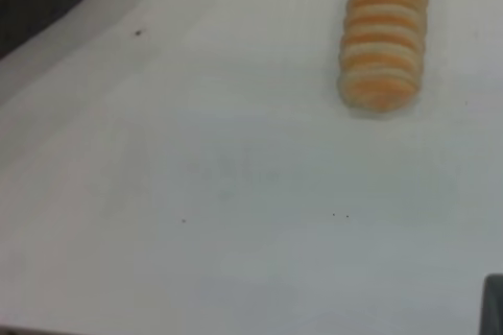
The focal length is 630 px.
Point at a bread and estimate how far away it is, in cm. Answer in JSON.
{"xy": [386, 19], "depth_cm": 47.5}
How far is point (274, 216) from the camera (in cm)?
44.7
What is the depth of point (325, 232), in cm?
44.2
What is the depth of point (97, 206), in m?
0.45
